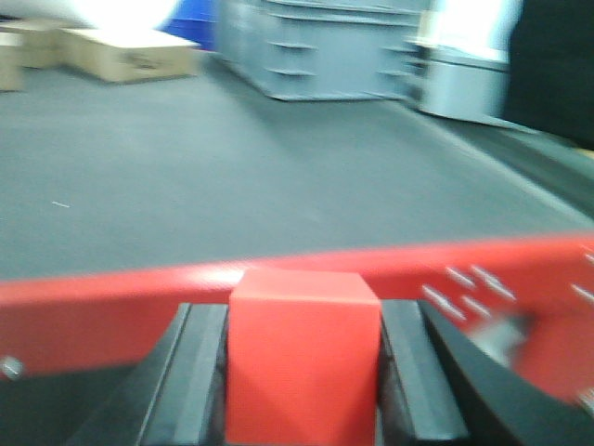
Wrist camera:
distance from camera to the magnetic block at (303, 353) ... 9.6 cm.
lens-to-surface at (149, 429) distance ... 7.1 cm.
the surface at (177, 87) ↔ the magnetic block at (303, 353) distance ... 115.4 cm.
